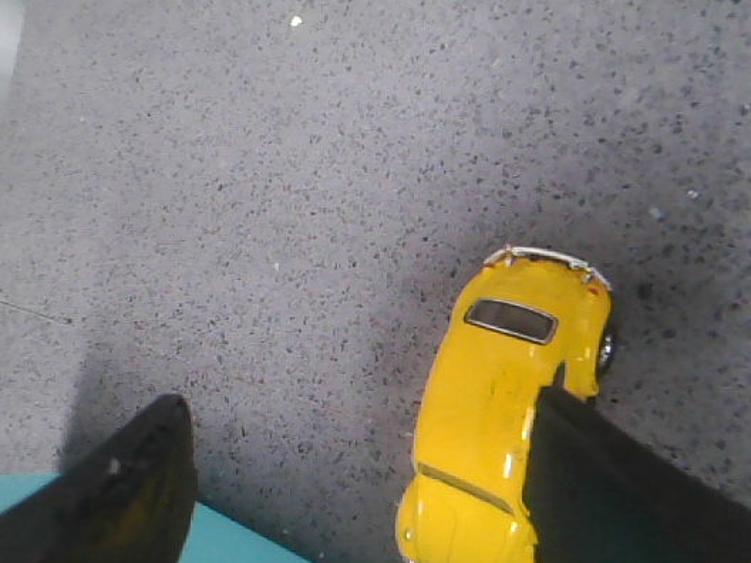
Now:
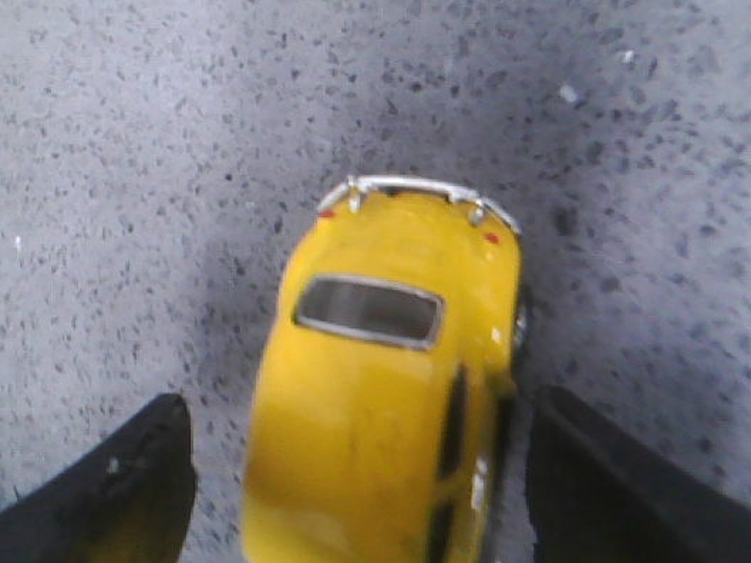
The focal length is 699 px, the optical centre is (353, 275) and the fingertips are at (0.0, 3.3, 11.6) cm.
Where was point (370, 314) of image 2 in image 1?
[512, 322]
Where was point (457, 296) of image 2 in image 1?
[566, 320]
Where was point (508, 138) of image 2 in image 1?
[613, 235]
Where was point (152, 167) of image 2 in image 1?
[376, 227]
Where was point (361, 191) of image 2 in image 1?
[514, 254]
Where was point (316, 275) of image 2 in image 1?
[480, 297]
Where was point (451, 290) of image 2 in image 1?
[563, 316]
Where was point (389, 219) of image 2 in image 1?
[529, 272]
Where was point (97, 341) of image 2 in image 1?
[318, 335]
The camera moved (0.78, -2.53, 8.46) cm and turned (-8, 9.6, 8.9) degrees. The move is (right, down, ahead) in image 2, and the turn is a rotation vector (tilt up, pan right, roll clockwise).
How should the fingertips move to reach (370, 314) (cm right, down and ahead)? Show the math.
Same point in image 1: (512, 322)
Lens distortion: small
Without the rotation = (512, 322) rotated by (8, -9.6, -8.9) degrees = (390, 209)
Disparity in y = 209 − 314 = -105 px
Pixels from centre = 209 − 275 = -66 px
Depth = (focal length × move down − pixels from centre × move ahead) / disparity = (699 × (-2.53) − (-66) × 8.46) / (-105) = (-1768.47 − (-558.36)) / (-105) = -1210.11 / (-105) = 11.5 cm
Right of the camera = (x − centre x) × depth / focal length = (370 − 353) × 11.5 / 699 = 0.3 cm
Down from the camera = (y − centre y) × depth / focal length = (314 − 275) × 11.5 / 699 = 0.6 cm
From the fingertips = (right, down, depth) − fingertips = (0.3, 0.6, 11.5) − (0.0, 3.3, 11.6) = (0.3, -2.7, -0.1) cm
Between the fingers? no
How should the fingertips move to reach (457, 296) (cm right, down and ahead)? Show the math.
Same point in image 1: (566, 320)
Lens distortion: small
Without the rotation = (566, 320) rotated by (8, -9.6, -8.9) degrees = (441, 199)
Disparity in y = 199 − 296 = -97 px
Pixels from centre = 199 − 275 = -76 px
Depth = (focal length × move down − pixels from centre × move ahead) / disparity = (699 × (-2.53) − (-76) × 8.46) / (-97) = (-1768.47 − (-642.96)) / (-97) = -1125.51 / (-97) = 11.6 cm
Right of the camera = (x − centre x) × depth / focal length = (457 − 353) × 11.6 / 699 = 1.7 cm
Down from the camera = (y − centre y) × depth / focal length = (296 − 275) × 11.6 / 699 = 0.3 cm
From the fingertips = (right, down, depth) − fingertips = (1.7, 0.3, 11.6) − (0.0, 3.3, 11.6) = (1.7, -3.0, 0.0) cm
Between the fingers? no
